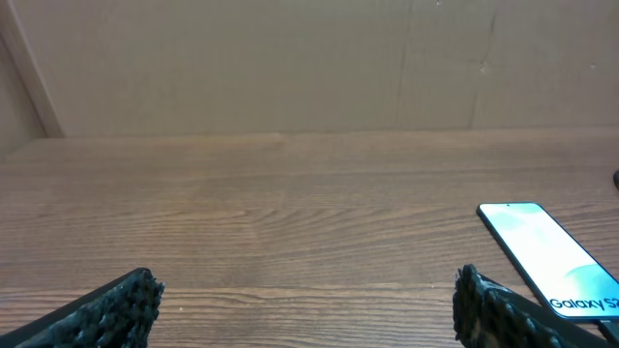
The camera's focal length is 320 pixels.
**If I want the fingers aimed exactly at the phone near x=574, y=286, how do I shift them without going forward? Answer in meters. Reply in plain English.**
To aim the arm at the phone near x=574, y=286, jog it 0.239m to the right and 0.142m down.

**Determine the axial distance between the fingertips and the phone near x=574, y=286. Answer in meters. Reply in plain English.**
Looking down the gripper's axis, the fingertips are behind the phone near x=574, y=286 by 0.137m.

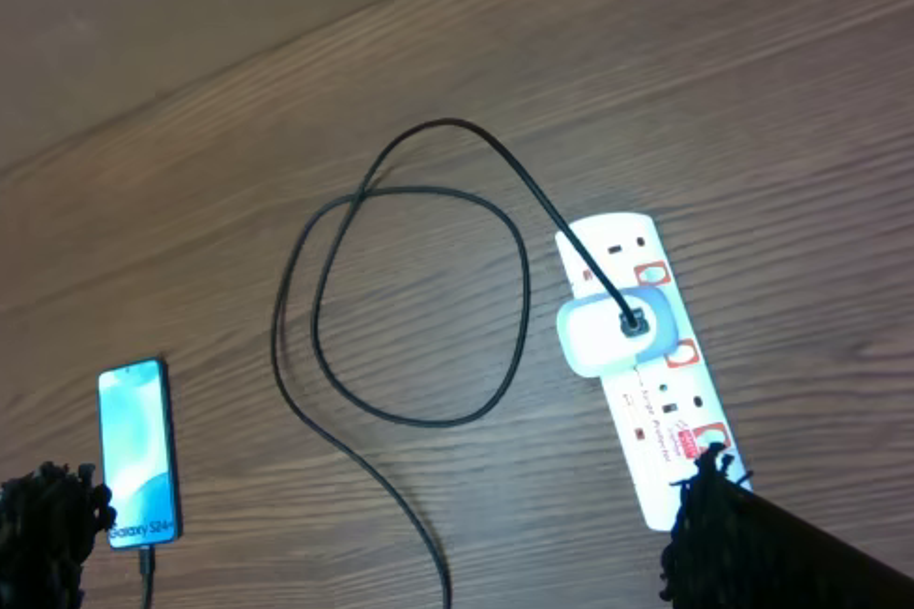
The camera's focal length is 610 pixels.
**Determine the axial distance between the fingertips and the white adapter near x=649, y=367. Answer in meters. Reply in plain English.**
Looking down the gripper's axis, the fingertips are behind the white adapter near x=649, y=367 by 0.260m.

